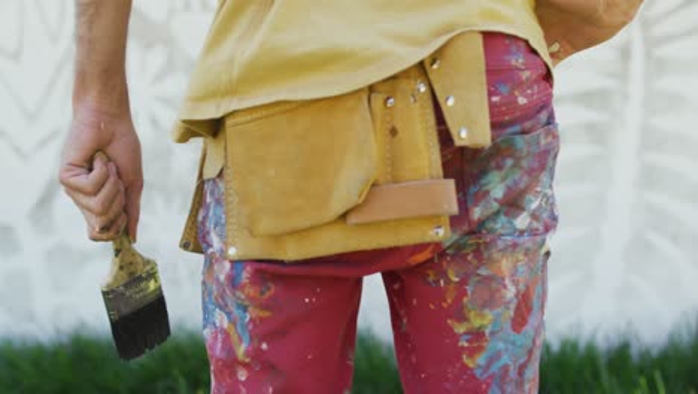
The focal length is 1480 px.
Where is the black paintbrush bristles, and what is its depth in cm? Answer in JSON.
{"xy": [140, 329], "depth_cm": 172.1}
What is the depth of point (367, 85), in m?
1.442
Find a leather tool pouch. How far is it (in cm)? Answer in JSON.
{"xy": [300, 163], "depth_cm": 145.9}
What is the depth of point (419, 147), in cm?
146.1
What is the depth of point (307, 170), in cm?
145.9
